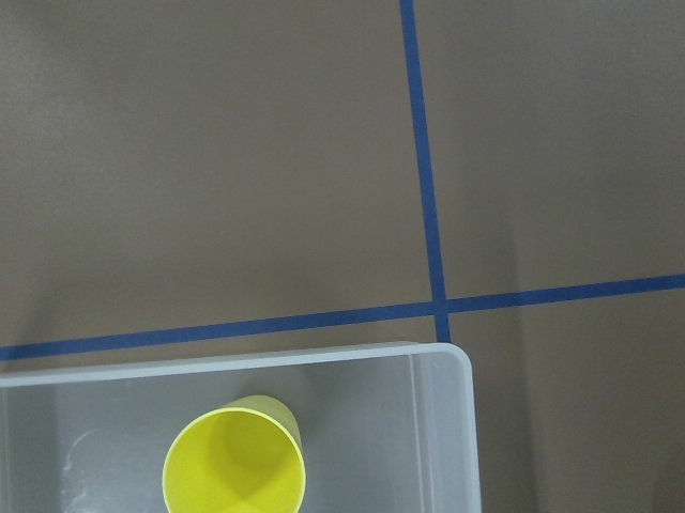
From where the picture was taken, the spot at column 338, row 470 is about 14 in away.
The camera's distance to the spot at column 289, row 66 comes out to 14 in.
The spot at column 400, row 64 has a depth from the camera of 14 in.
From the look of it, the spot at column 437, row 94 is 14 in from the camera.
The spot at column 255, row 64 has a depth from the camera of 14 in.
The range from the camera to the spot at column 380, row 266 is 14 in.
The spot at column 629, row 278 lies at roughly 14 in from the camera.
A straight line from the spot at column 255, row 64 to the spot at column 338, row 470 would be 12 in long.
